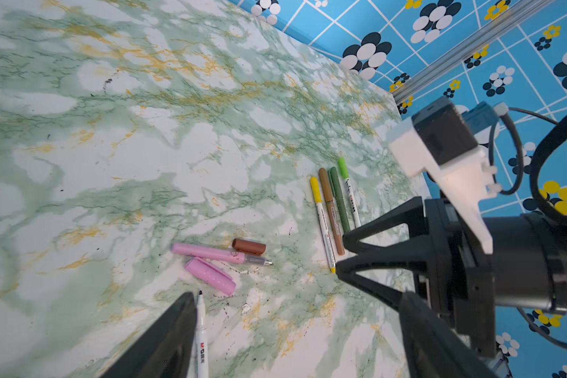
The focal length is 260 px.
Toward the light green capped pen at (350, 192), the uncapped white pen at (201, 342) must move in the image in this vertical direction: up.
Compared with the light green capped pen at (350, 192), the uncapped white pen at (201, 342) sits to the left in the photo.
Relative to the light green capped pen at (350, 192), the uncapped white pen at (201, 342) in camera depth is closer.
